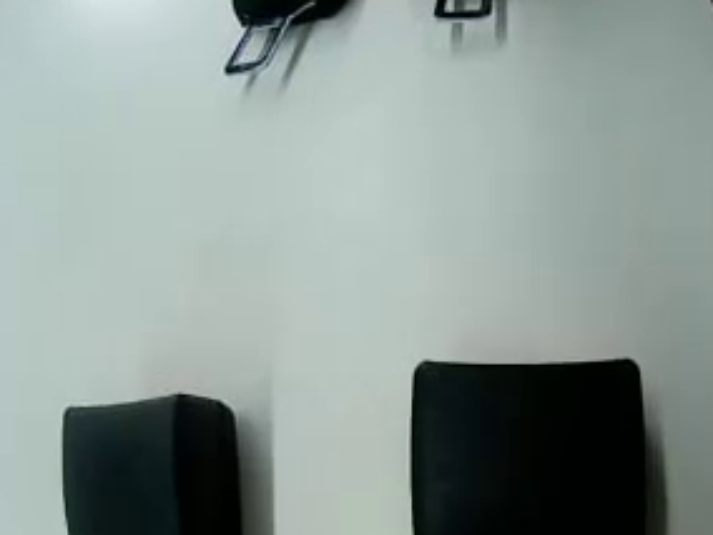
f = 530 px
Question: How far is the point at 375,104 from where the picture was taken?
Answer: I'd estimate 18.9 cm.

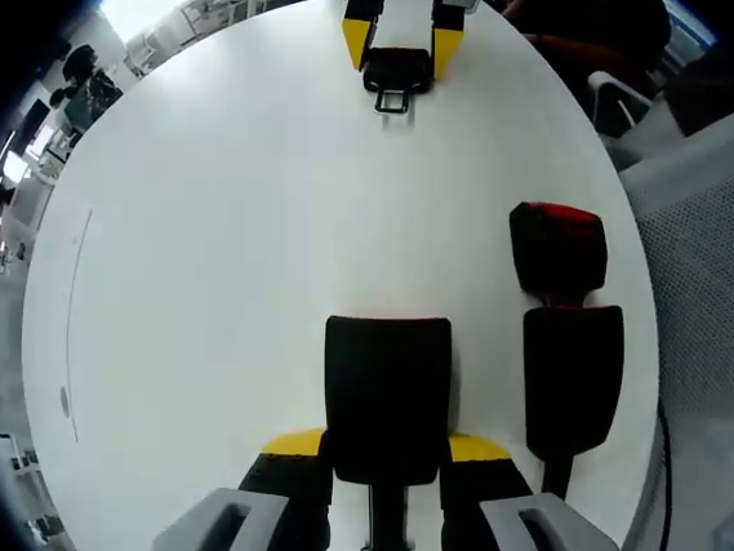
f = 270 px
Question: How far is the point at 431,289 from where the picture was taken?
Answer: I'd estimate 13.4 cm.

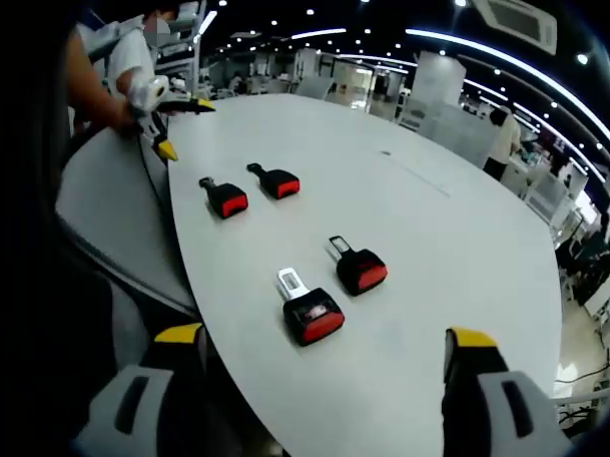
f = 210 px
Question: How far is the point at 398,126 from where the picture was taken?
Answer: I'd estimate 107.8 cm.

